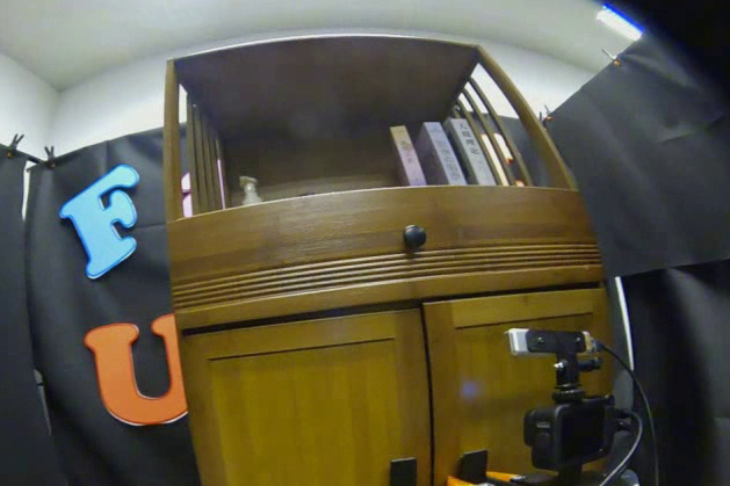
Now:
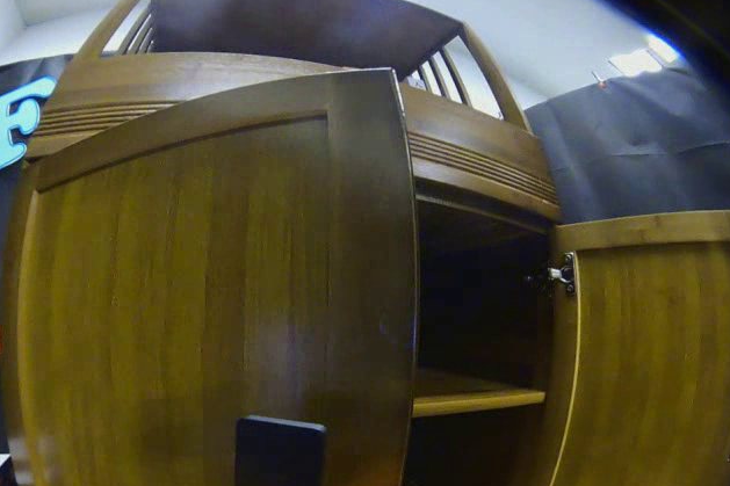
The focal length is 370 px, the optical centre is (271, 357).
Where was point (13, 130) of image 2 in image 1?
[115, 224]
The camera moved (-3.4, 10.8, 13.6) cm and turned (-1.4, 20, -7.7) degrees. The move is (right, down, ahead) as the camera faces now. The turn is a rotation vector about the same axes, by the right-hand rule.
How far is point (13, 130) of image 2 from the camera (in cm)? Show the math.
Same point in image 1: (115, 224)
Lens distortion: too large to triangulate
Depth ≈ 53.1 cm
